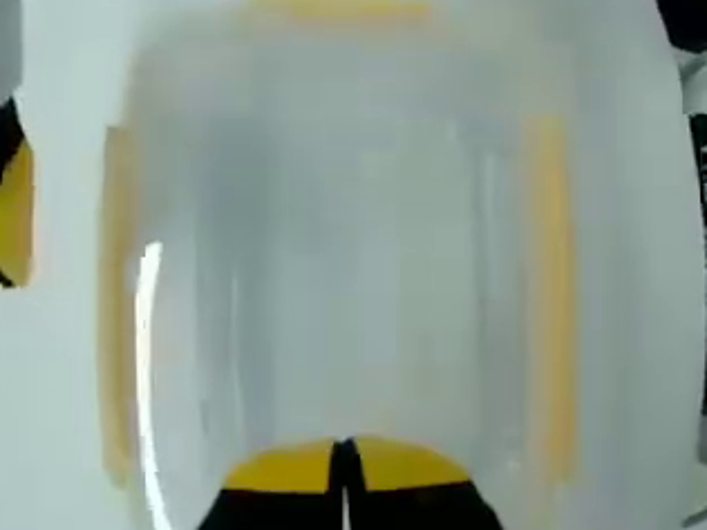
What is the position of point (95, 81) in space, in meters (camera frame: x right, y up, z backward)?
(-0.137, 0.095, -0.210)

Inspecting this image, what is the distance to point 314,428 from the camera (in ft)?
0.674

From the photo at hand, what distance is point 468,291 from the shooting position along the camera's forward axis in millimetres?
212

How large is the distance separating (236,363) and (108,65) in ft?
0.551

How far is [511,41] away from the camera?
22.2 centimetres

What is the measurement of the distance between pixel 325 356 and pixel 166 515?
11.7 centimetres

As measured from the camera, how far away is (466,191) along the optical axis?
215 mm

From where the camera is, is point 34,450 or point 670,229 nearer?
point 34,450

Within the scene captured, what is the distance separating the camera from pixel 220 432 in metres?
0.203

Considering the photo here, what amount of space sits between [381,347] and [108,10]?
9.21 inches

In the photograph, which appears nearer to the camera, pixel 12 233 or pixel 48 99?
pixel 12 233

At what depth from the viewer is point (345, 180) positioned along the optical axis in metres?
0.213

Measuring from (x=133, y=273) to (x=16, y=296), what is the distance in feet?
0.241

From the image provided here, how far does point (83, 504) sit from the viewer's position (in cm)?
19.7

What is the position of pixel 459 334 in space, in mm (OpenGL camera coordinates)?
(48, -32, -211)

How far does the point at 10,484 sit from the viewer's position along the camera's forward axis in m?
0.195

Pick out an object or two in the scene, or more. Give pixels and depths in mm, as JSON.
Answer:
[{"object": "storage box", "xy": [338, 256], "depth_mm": 210}]

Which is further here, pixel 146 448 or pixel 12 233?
pixel 146 448
